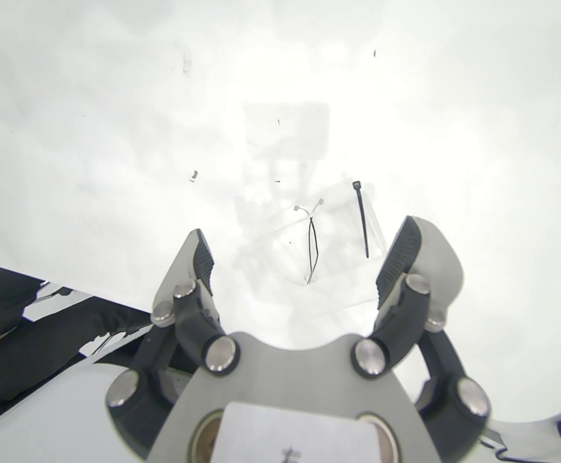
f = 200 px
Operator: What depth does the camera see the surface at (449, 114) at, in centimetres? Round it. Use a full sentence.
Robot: Looking through the camera, the surface at (449, 114) is about 14 centimetres away.
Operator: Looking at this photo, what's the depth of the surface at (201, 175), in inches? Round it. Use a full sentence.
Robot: Seen from the camera, the surface at (201, 175) lies at a depth of 7 inches.
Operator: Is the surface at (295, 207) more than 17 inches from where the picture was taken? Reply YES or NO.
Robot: NO.
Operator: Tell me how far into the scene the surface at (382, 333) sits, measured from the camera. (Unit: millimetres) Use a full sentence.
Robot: The estimated depth of the surface at (382, 333) from the camera is 60 millimetres.
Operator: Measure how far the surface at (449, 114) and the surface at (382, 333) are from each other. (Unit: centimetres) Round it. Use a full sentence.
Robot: The Euclidean distance from the surface at (449, 114) to the surface at (382, 333) measures 16 centimetres.
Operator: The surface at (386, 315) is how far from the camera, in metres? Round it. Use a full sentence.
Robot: Along the camera's viewing axis, the surface at (386, 315) is 0.07 metres out.
